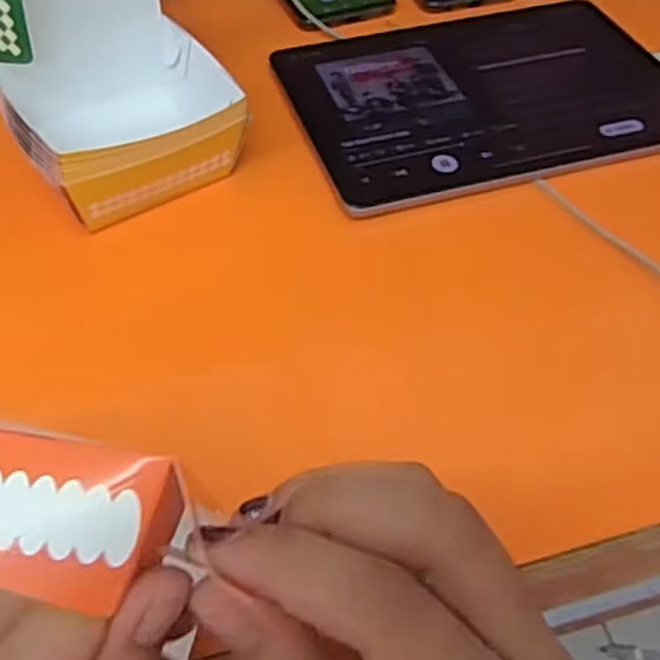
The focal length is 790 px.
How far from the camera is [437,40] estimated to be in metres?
0.535

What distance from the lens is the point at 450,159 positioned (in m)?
0.460

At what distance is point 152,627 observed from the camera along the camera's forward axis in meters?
0.183

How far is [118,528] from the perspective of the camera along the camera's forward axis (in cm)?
17.8

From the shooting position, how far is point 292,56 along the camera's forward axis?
517 millimetres

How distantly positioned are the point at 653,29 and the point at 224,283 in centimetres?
37.7

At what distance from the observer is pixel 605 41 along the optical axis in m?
0.545

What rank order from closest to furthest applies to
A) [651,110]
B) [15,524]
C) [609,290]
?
1. [15,524]
2. [609,290]
3. [651,110]

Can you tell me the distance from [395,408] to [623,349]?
4.49 inches

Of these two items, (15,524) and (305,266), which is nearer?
(15,524)

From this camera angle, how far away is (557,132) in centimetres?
47.9

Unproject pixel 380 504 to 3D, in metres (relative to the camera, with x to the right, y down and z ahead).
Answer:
(0.011, 0.038, 0.191)

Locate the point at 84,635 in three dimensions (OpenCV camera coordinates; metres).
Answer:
(-0.052, 0.063, 0.175)

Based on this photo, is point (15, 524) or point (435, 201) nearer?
point (15, 524)

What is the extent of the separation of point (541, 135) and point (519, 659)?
1.155 feet

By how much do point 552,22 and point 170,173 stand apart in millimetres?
317

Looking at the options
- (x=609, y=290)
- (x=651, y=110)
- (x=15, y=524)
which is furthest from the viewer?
(x=651, y=110)

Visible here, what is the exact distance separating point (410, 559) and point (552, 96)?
0.392 meters

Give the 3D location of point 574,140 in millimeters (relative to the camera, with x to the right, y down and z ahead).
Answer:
(146, -115, 476)

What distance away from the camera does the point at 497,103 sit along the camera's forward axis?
1.620 feet

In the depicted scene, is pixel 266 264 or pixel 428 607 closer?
pixel 428 607

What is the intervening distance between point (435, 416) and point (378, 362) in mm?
39

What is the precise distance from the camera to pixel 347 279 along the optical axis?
0.434m
